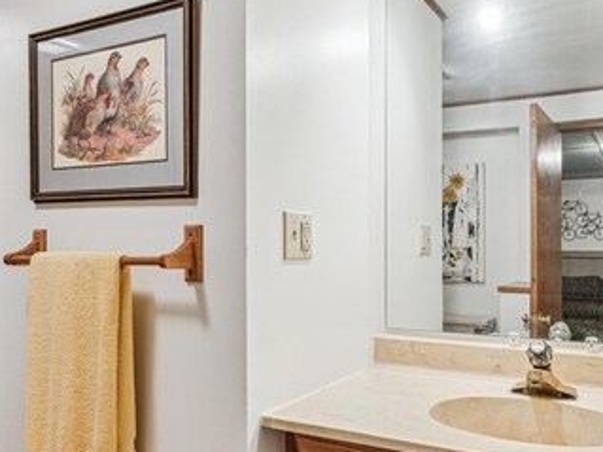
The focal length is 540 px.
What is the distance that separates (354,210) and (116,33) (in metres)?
0.81

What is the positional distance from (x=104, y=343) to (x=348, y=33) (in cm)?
112

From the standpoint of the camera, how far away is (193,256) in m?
1.33

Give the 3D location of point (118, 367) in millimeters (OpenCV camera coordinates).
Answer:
(-435, 349, 1392)

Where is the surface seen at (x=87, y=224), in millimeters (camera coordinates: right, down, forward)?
(-570, -2, 1587)

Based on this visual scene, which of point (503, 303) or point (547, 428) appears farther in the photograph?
point (503, 303)

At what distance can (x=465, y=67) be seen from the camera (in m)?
1.75

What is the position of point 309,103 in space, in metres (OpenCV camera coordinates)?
(0.03, -0.33, 1.49)

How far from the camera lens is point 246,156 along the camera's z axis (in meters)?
1.28

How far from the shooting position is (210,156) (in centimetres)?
134

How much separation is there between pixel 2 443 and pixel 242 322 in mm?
1019

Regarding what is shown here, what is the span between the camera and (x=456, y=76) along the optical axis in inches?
69.8

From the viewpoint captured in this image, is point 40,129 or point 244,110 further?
point 40,129

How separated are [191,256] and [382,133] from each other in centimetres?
83

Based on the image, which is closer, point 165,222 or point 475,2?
point 165,222

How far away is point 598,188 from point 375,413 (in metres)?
0.89

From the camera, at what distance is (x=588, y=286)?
4.77 ft

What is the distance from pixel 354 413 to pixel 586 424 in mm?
580

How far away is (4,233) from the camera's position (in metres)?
1.82

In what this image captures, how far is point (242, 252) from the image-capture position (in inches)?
50.1

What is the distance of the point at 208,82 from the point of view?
52.9 inches
